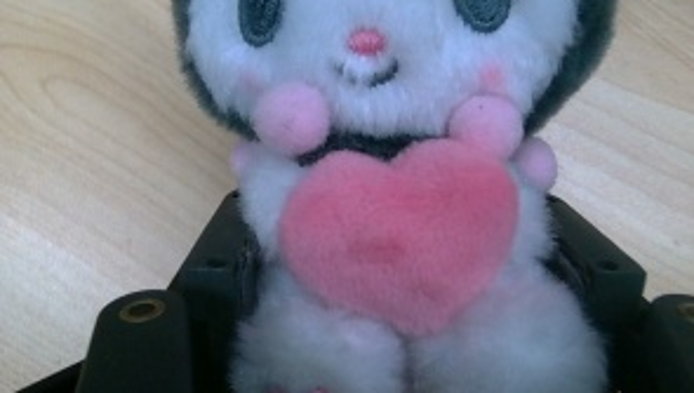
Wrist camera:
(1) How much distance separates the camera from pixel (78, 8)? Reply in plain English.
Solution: Roughly 18.6 cm from the viewpoint.
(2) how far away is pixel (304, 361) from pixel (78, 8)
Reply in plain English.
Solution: ~17.3 cm
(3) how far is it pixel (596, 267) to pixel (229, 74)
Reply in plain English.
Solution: approx 6.3 cm
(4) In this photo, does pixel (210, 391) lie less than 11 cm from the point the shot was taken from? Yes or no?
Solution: Yes
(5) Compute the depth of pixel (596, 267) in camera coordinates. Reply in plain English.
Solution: Close to 7.7 cm.
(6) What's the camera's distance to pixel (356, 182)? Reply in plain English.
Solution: The camera is 7.2 cm from pixel (356, 182).
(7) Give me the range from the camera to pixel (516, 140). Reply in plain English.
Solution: The depth is 7.7 cm.
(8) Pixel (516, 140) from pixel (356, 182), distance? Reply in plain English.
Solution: It's about 2.5 cm.
